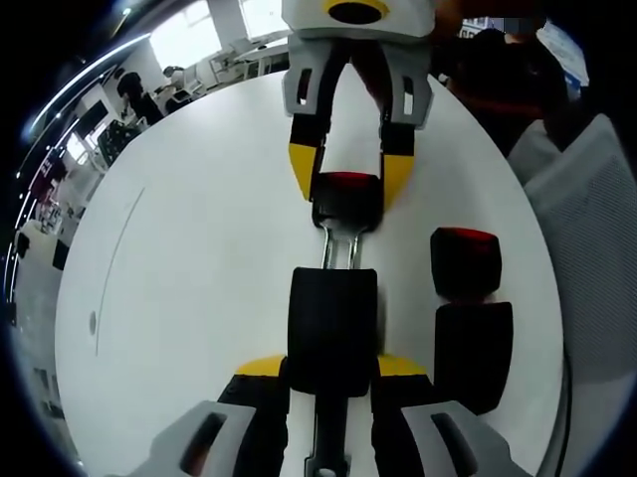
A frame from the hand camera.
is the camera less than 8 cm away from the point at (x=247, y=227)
no

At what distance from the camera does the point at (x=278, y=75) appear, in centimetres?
40.2 cm

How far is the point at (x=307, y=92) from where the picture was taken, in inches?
4.4 in

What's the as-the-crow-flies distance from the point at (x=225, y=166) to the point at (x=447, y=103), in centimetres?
36.5 cm

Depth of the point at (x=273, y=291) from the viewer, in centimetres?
15.0 cm

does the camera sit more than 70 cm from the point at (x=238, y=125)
no

